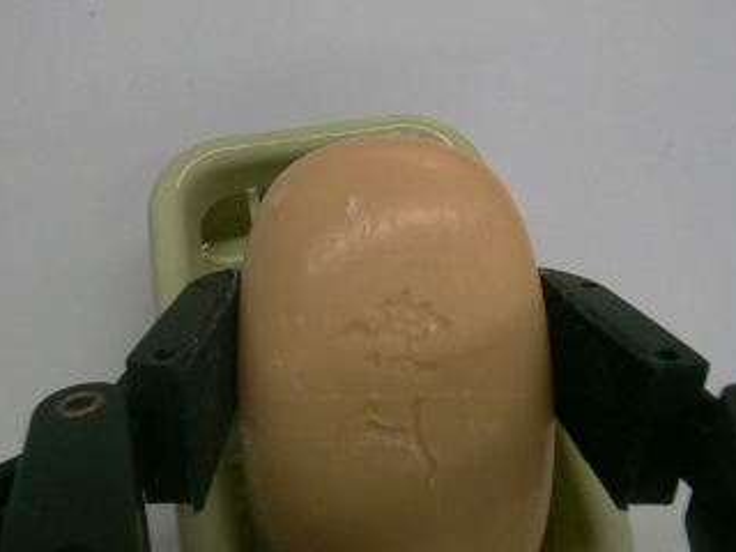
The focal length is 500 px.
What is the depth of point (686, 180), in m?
0.169
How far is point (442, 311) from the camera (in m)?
0.076
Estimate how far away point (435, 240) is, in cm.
7.9
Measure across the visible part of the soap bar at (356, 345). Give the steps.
True span ≈ 5.1 cm
Endpoints: (240, 345), (546, 345)
Apparent span = 546 - 240 = 306 px
